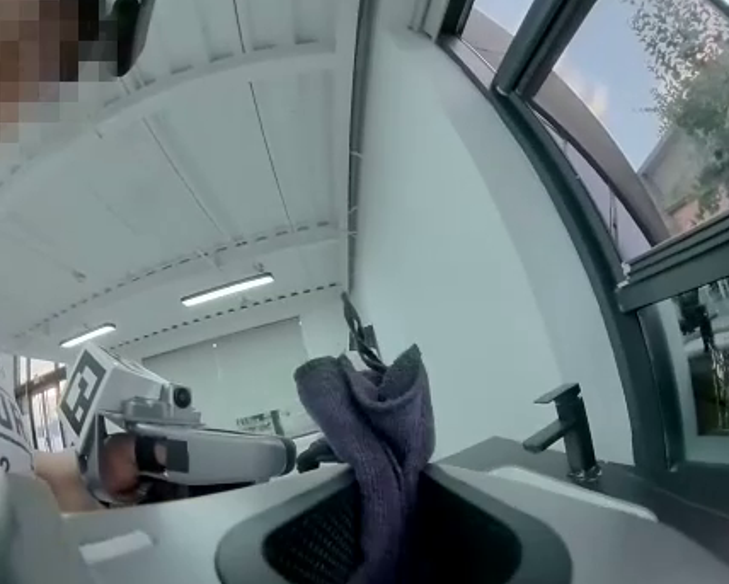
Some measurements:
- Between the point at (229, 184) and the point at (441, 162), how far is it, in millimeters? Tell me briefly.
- As the crow flies, the point at (441, 162) to the point at (229, 184) is 2011 millimeters.
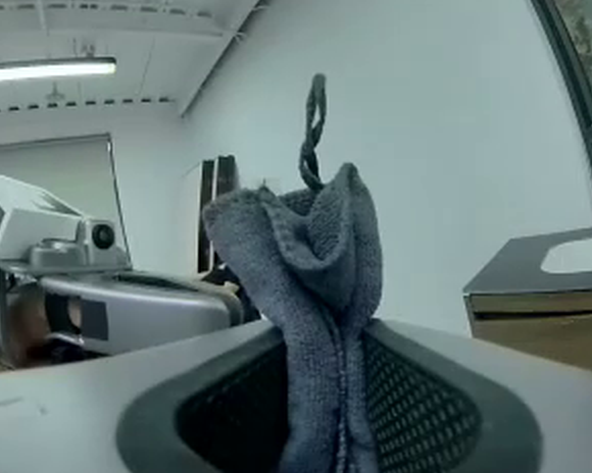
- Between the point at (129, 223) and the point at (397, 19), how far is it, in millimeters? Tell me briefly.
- As the crow flies, the point at (397, 19) to the point at (129, 223) is 3591 millimeters.
